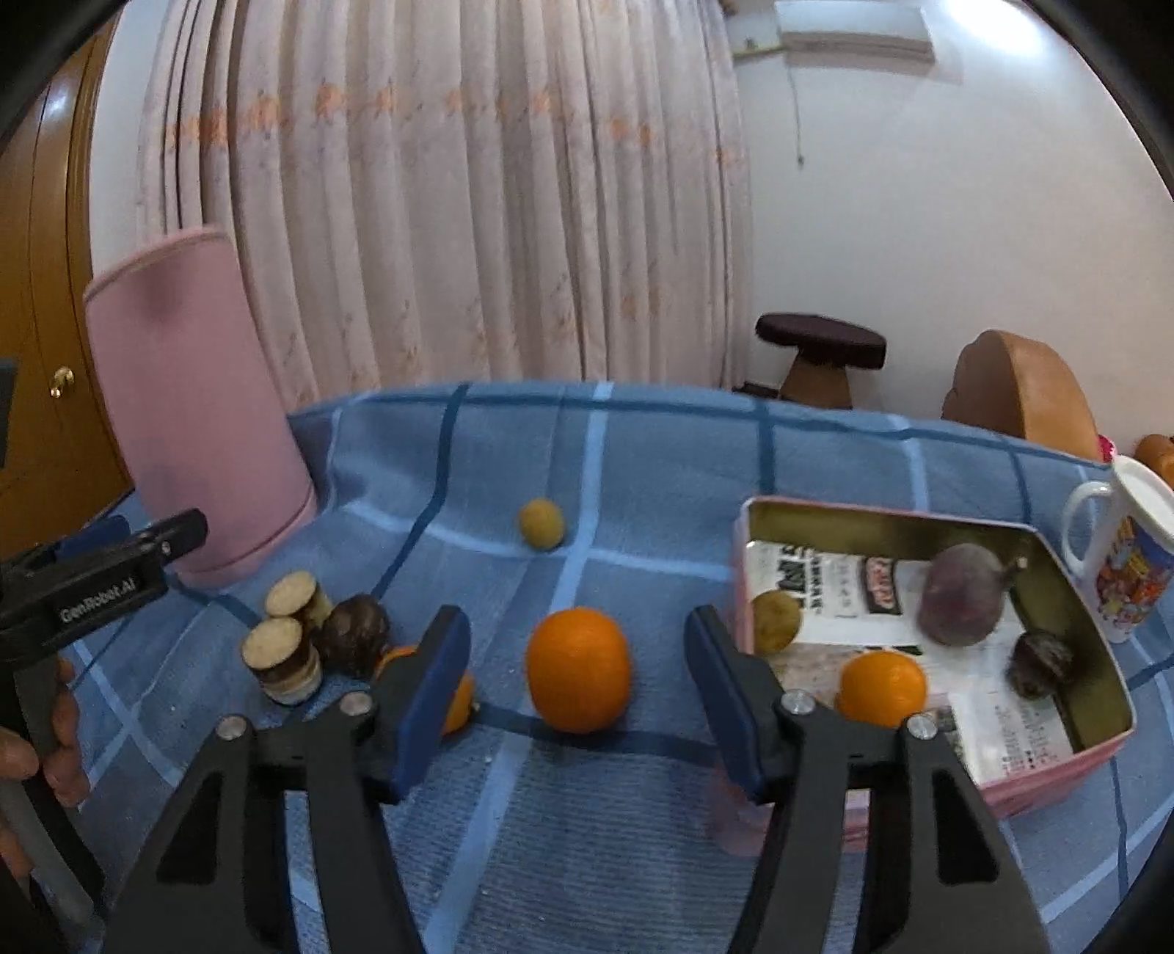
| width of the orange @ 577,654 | 36 millimetres. |
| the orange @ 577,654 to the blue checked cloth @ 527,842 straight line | 71 millimetres. |
